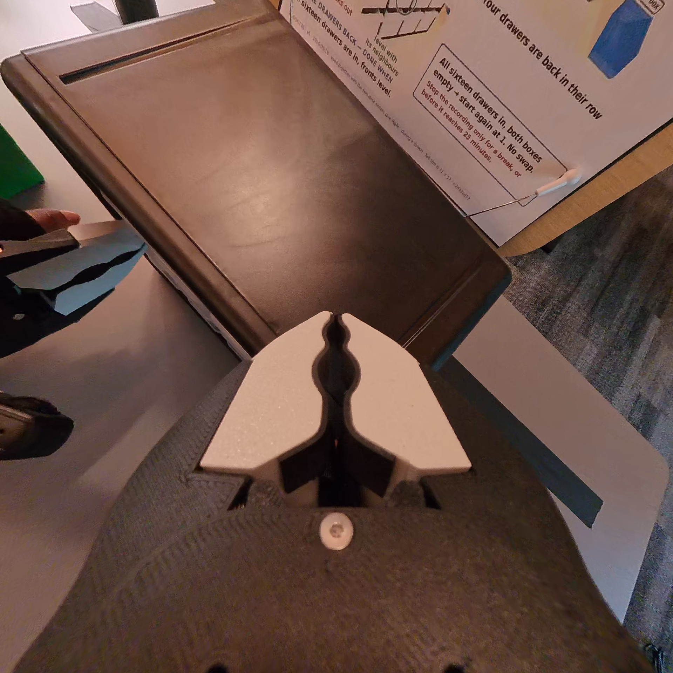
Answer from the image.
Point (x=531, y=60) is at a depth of 17.8 centimeters.
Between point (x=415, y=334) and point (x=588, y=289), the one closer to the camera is point (x=415, y=334).
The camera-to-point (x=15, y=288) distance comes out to 17.5 centimeters.
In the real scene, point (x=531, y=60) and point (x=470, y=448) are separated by 24.7 centimeters, point to point.
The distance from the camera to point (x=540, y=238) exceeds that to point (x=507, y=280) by 4.9 centimeters.
